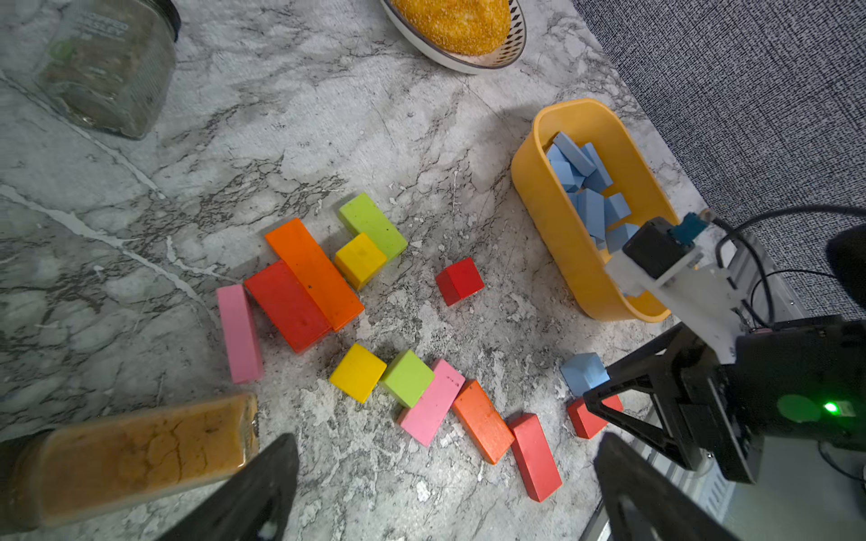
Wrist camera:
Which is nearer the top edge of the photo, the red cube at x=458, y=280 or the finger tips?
The red cube at x=458, y=280

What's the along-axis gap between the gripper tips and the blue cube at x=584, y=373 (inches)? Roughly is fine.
6

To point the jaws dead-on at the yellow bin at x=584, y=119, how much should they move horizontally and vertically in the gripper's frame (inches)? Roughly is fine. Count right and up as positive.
(+7, +3)

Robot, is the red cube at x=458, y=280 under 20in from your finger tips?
Yep

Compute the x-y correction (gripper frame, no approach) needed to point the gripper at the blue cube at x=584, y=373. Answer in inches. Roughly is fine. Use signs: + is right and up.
(+5, -5)

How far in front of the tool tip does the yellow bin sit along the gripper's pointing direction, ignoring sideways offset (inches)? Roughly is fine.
14

